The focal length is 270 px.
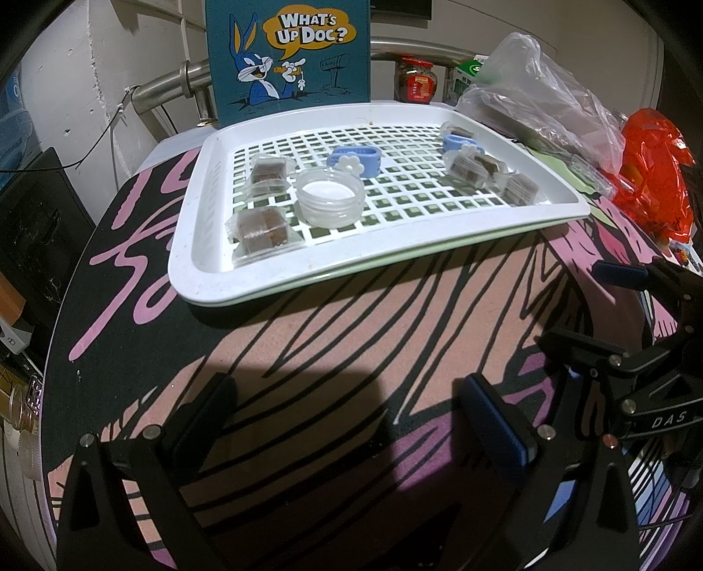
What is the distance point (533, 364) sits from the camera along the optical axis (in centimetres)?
11.6

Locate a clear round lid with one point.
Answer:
[330,199]

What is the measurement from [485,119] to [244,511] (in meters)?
0.548

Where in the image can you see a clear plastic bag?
(540,92)

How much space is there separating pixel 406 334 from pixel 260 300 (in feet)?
0.260

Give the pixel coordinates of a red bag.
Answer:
(650, 171)

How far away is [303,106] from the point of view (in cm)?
35.9

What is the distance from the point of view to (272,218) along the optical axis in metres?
0.139

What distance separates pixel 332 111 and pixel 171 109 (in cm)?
47.3

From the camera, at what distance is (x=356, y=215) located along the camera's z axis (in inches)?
6.24

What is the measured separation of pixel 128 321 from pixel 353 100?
450 millimetres

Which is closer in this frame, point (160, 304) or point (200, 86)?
point (160, 304)

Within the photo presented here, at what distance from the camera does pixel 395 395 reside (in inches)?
4.38

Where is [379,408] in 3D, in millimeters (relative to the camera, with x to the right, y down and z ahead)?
(14, 48, 108)

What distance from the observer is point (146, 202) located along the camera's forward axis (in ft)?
0.711

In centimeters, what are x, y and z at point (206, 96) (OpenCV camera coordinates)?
(-27.1, -38.4, 35.6)

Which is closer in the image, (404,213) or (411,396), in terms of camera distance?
(411,396)

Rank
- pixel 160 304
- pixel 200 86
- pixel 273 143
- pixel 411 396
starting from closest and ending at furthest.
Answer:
pixel 411 396 → pixel 160 304 → pixel 273 143 → pixel 200 86

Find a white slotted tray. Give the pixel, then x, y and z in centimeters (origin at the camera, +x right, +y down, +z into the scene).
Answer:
(206,245), at (-8.0, -2.9, 13.6)

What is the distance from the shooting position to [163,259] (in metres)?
0.163

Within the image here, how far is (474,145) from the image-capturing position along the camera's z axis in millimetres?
211
